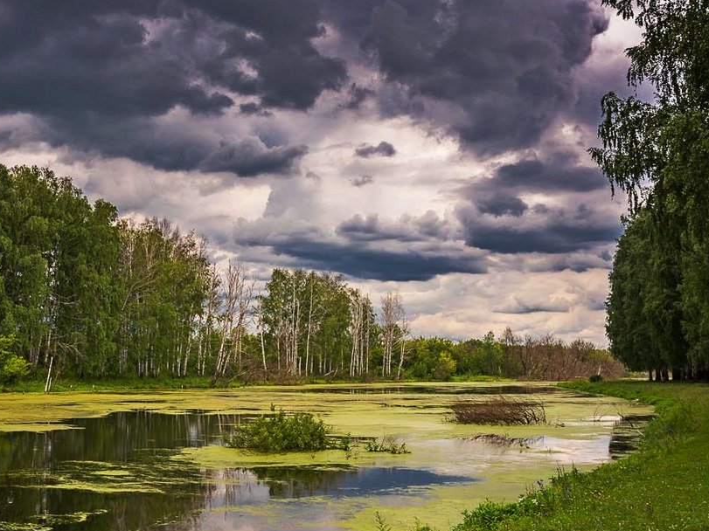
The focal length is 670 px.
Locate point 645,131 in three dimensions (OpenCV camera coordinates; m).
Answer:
(8.36, -3.88, 20.08)

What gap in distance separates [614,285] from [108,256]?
171 ft

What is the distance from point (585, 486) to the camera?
14168 mm

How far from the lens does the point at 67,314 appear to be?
58.4 m

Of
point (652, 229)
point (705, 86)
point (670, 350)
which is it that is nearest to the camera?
point (705, 86)

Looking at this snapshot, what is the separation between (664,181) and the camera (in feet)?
55.7

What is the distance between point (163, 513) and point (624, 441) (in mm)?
18692

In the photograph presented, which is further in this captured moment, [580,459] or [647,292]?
[647,292]

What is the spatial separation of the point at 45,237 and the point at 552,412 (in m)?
42.2

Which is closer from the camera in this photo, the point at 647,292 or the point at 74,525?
the point at 74,525

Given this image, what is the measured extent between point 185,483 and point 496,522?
26.0 ft

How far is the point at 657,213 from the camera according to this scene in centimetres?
2042

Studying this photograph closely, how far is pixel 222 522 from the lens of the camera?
12340mm

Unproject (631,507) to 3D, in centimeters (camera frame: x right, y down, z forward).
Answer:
(456, 402, 1150)

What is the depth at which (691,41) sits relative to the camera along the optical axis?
58.7ft

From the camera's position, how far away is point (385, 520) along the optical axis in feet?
40.6

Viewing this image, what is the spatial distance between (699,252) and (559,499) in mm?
12439

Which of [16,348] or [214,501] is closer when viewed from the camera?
[214,501]

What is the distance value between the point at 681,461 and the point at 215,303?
214 feet

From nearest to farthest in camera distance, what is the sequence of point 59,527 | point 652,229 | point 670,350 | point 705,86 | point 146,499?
point 59,527, point 146,499, point 705,86, point 652,229, point 670,350

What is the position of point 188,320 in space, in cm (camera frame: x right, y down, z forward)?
(-1908, 626, 7550)

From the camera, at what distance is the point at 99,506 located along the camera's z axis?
13136 millimetres

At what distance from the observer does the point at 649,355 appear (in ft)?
210
